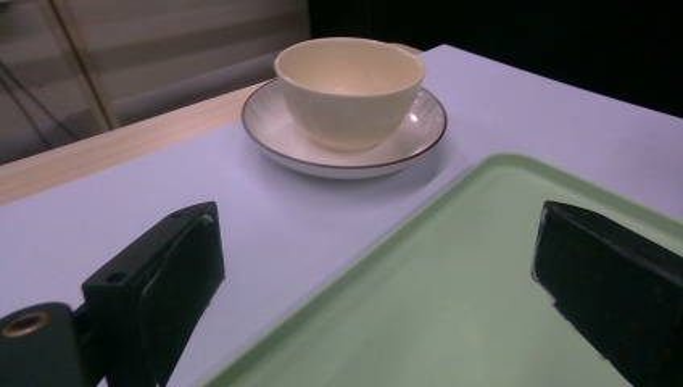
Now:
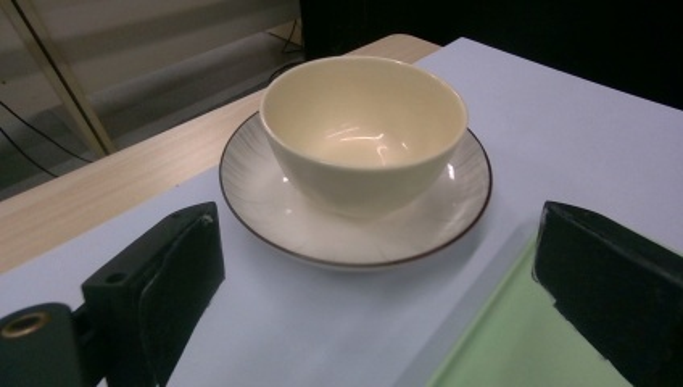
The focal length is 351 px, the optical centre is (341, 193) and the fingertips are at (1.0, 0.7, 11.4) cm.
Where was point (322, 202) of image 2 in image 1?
[322, 135]
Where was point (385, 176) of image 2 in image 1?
[367, 103]
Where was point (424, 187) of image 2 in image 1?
[394, 125]
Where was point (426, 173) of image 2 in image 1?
[395, 107]
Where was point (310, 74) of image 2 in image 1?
[313, 48]
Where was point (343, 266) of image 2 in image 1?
[337, 168]
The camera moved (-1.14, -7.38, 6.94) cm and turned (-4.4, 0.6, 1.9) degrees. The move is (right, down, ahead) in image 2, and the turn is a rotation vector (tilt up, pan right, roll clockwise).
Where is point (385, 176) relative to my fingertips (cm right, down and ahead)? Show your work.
Same point in image 1: (367, 103)
Lens distortion: small
Without the rotation = (367, 103) rotated by (4.4, -0.6, -1.9) degrees = (360, 73)
Disparity in y = 73 − 176 = -103 px
Pixels from centre = 73 − 193 = -120 px
Depth = (focal length × move down − pixels from centre × move ahead) ÷ disparity = (351 × (-7.38) − (-120) × 6.94) ÷ (-103) = (-2590.38 − (-832.8)) ÷ (-103) = -1757.58 ÷ (-103) = 17.1 cm
Right of the camera = (x − centre x) × depth ÷ focal length = (385 − 341) × 17.1 ÷ 351 = 2.1 cm
Down from the camera = (y − centre y) × depth ÷ focal length = (176 − 193) × 17.1 ÷ 351 = -0.8 cm
Offset = (right, down, depth) − fingertips = (2.1, -0.8, 17.1) − (1.0, 0.7, 11.4) = (1.1, -1.5, 5.7) cm
Would the fingertips close on that exact spot? no
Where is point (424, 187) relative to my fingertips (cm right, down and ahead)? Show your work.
Same point in image 1: (394, 125)
Lens distortion: small
Without the rotation = (394, 125) rotated by (4.4, -0.6, -1.9) degrees = (388, 95)
Disparity in y = 95 − 187 = -92 px
Pixels from centre = 95 − 193 = -98 px
Depth = (focal length × move down − pixels from centre × move ahead) ÷ disparity = (351 × (-7.38) − (-98) × 6.94) ÷ (-92) = (-2590.38 − (-680.12)) ÷ (-92) = -1910.26 ÷ (-92) = 20.8 cm
Right of the camera = (x − centre x) × depth ÷ focal length = (424 − 341) × 20.8 ÷ 351 = 4.9 cm
Down from the camera = (y − centre y) × depth ÷ focal length = (187 − 193) × 20.8 ÷ 351 = -0.4 cm
Offset = (right, down, depth) − fingertips = (4.9, -0.4, 20.8) − (1.0, 0.7, 11.4) = (3.9, -1.1, 9.4) cm
Would the fingertips close on that exact spot? no
